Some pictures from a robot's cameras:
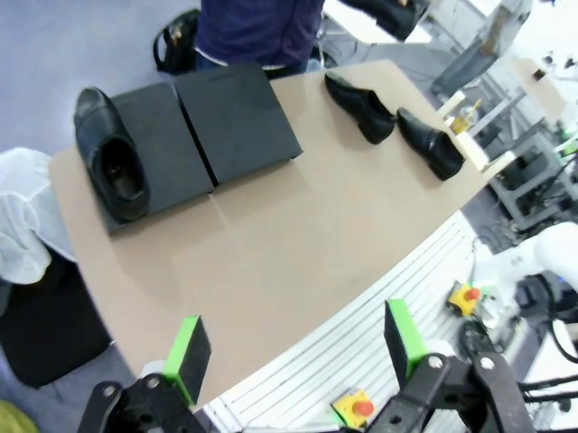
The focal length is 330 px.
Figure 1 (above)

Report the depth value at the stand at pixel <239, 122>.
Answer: 659 millimetres
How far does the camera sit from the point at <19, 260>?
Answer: 819 millimetres
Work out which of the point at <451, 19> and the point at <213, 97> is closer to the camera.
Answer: the point at <213, 97>
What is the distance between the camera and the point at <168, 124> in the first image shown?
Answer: 587 millimetres
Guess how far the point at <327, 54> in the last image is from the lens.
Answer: 2464 millimetres
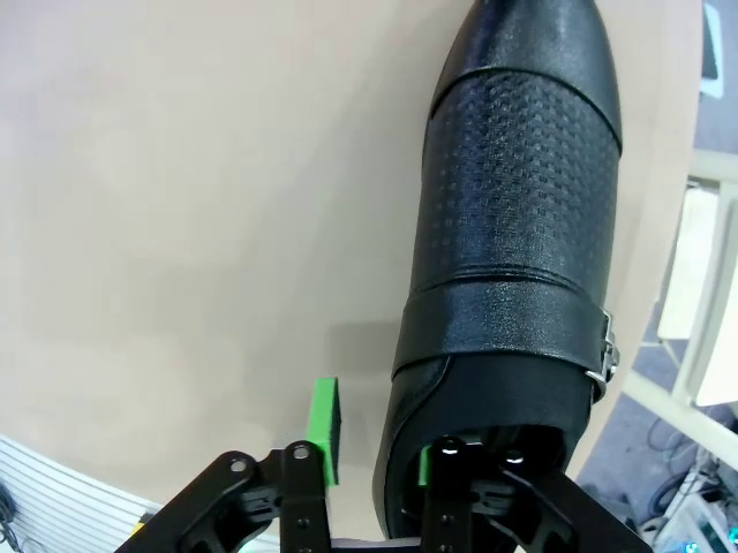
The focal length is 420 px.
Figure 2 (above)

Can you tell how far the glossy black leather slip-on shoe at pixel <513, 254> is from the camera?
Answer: 117 millimetres
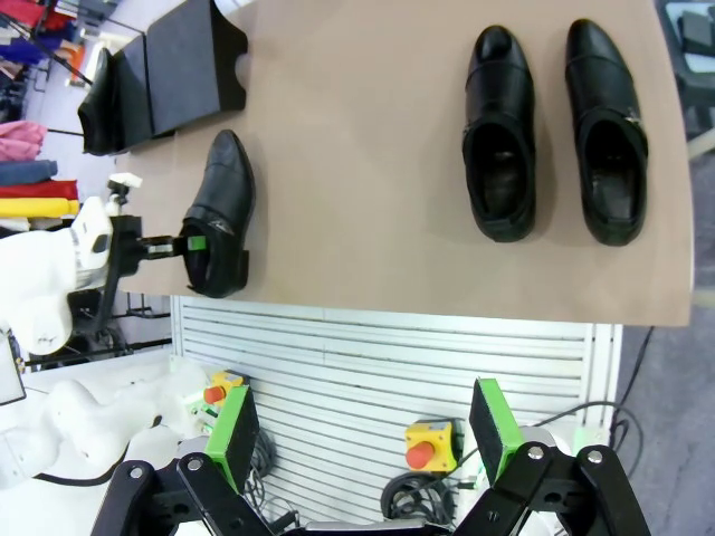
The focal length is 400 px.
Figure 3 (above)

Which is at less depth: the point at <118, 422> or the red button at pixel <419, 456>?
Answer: the red button at pixel <419, 456>
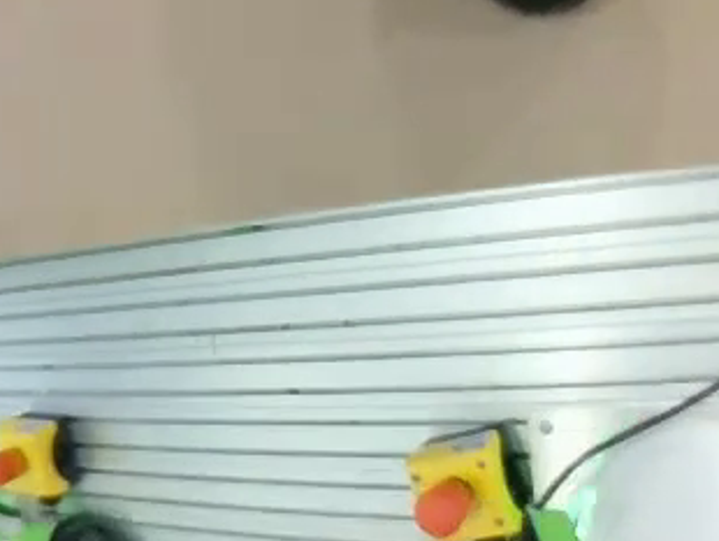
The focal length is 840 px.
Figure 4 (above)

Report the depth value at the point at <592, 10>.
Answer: 456 millimetres
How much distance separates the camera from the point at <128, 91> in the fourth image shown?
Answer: 595 millimetres
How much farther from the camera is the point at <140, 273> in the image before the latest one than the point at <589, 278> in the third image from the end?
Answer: 766 millimetres
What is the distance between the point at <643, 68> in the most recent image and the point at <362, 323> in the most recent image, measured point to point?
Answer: 341 millimetres
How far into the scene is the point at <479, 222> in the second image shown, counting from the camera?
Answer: 124 millimetres
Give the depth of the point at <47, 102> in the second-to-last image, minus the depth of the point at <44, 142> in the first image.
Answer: 2263 millimetres
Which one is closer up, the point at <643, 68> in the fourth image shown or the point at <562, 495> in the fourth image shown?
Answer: the point at <643, 68> in the fourth image shown
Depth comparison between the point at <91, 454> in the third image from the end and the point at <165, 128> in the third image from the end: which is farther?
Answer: the point at <91, 454> in the third image from the end
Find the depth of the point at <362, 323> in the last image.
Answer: 709 millimetres
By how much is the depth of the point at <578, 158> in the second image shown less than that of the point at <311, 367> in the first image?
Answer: 609 millimetres
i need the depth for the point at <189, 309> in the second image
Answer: 204 millimetres
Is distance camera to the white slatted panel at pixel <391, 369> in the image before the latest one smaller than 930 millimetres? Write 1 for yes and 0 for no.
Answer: 1
